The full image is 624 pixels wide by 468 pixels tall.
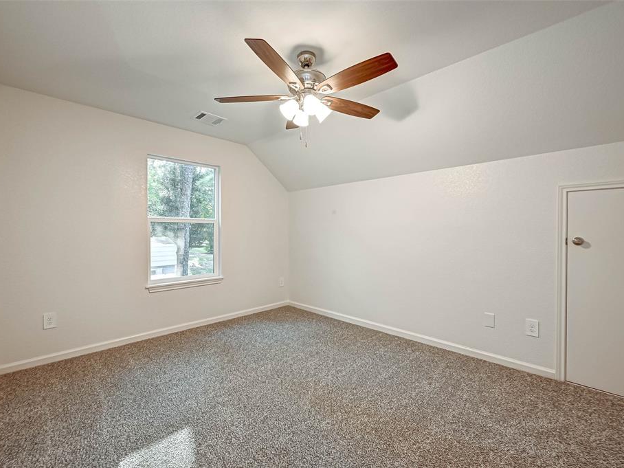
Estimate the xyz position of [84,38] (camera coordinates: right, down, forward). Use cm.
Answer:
(-142, -122, 191)

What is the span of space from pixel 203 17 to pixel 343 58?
0.90m

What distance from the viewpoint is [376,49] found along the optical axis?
200 cm

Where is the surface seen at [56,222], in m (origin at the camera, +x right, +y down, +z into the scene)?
(-2.29, -0.11, 2.76)

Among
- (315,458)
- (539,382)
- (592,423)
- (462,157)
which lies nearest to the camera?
(315,458)

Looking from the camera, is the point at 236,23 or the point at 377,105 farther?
the point at 377,105

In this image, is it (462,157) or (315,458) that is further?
(462,157)

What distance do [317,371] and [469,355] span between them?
1449 millimetres

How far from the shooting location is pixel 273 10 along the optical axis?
169 centimetres

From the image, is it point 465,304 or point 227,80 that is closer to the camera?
point 227,80

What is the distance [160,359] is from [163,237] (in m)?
1.36

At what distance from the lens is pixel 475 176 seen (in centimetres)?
285

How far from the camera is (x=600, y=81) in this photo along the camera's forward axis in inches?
75.5

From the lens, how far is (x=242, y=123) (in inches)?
132

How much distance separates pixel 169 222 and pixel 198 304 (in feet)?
3.39

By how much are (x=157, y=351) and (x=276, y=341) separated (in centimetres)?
114

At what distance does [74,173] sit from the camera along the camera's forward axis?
2.85 metres

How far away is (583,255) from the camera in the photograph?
91.0 inches

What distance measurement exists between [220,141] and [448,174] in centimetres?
271

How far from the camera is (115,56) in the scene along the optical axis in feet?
6.86

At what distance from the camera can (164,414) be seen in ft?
6.36

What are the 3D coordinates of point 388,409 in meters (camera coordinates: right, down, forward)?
(0.50, 1.14, 2.01)

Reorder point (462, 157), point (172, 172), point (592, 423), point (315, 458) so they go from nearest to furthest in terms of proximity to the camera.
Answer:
point (315, 458)
point (592, 423)
point (462, 157)
point (172, 172)
